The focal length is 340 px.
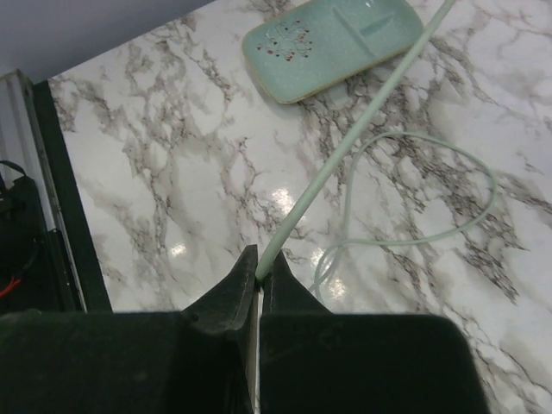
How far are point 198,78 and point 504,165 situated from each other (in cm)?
39.6

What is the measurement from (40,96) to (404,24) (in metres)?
0.526

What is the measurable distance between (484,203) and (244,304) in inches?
14.30

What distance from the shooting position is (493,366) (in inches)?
12.26

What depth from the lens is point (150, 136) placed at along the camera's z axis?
44.3 cm

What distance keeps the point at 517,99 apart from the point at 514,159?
8.2 centimetres

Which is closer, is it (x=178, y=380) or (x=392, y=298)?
(x=178, y=380)

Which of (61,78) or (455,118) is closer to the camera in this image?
(455,118)

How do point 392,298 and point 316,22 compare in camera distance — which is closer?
point 392,298

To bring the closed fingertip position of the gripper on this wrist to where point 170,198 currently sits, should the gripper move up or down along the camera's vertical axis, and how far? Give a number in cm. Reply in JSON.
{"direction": "up", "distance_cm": 3.2}

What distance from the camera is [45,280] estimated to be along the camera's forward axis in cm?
38.4

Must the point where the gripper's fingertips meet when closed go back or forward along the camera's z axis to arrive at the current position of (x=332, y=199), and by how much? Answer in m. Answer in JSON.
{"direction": "forward", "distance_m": 0.236}

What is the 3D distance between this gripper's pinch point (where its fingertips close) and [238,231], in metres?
0.239

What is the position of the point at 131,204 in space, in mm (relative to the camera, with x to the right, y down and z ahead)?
(-179, -5, 412)

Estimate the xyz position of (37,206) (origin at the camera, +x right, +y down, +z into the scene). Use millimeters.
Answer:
(-302, -3, 420)

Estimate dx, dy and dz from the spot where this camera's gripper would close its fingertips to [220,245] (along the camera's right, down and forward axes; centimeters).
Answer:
(-5.9, 2.1, 23.3)

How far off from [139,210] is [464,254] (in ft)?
1.210

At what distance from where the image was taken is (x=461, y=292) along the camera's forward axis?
336 millimetres

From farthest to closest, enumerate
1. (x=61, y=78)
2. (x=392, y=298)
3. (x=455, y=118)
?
1. (x=61, y=78)
2. (x=455, y=118)
3. (x=392, y=298)

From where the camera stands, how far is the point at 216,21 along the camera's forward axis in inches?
19.64

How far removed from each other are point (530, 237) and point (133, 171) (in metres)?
0.459

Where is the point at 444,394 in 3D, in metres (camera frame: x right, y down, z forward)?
(0.015, 0.016, 0.029)

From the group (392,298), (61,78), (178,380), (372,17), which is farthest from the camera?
(61,78)

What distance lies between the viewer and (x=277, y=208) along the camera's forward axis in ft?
1.275

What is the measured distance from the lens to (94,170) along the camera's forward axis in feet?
1.431

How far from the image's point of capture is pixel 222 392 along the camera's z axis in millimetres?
57

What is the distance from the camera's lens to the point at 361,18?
0.448 metres
